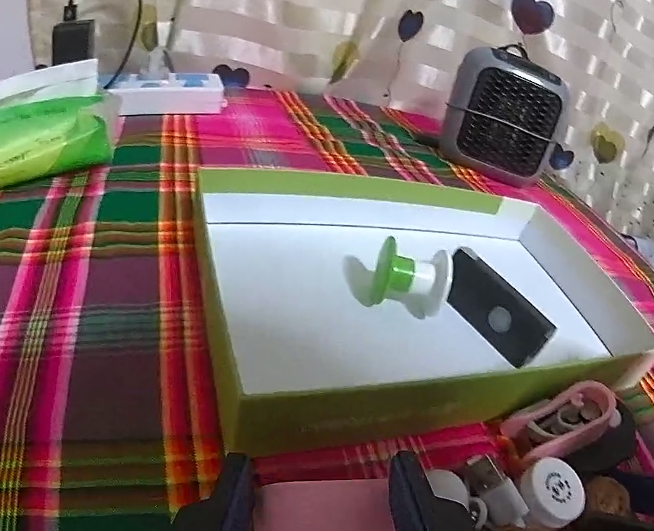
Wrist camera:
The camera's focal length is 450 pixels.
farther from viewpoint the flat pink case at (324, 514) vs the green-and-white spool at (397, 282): The green-and-white spool.
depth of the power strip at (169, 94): 389 millimetres.
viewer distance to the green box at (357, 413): 138 millimetres.
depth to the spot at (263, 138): 381 millimetres.
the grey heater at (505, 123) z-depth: 410 millimetres.
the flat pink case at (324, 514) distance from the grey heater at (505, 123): 414 millimetres.
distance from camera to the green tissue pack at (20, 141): 241 millimetres.
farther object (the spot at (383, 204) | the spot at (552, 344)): The spot at (383, 204).
